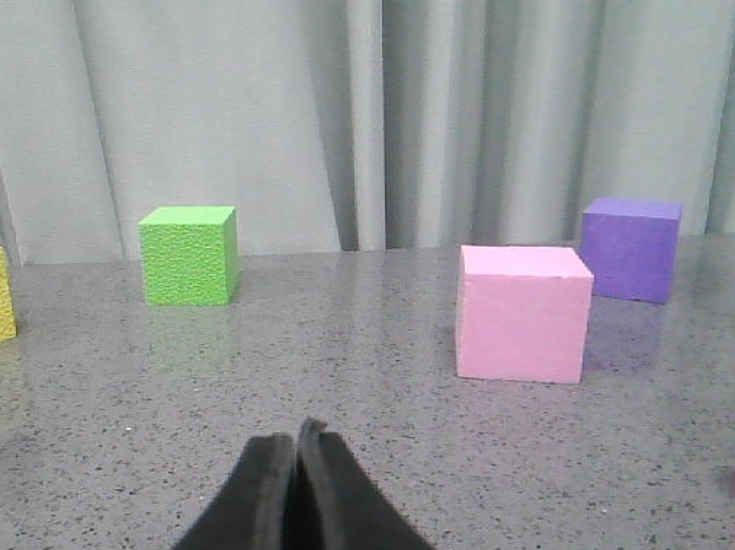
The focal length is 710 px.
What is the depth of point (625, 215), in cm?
49.1
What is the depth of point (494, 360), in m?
0.381
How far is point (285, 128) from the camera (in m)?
0.624
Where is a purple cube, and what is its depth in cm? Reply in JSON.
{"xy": [629, 235], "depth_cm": 49.3}
